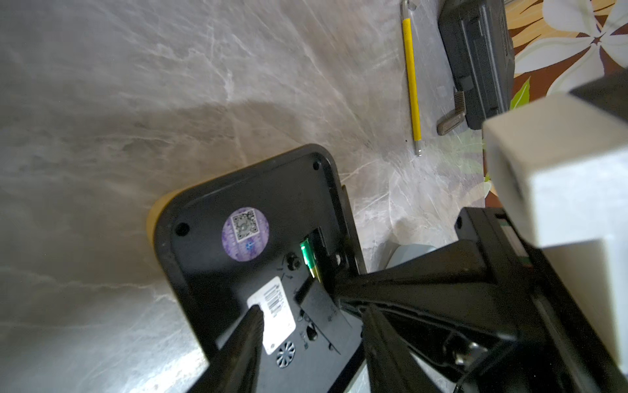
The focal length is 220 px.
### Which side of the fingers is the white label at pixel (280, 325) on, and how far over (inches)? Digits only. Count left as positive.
0.7

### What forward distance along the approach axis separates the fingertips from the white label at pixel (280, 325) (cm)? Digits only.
1.1

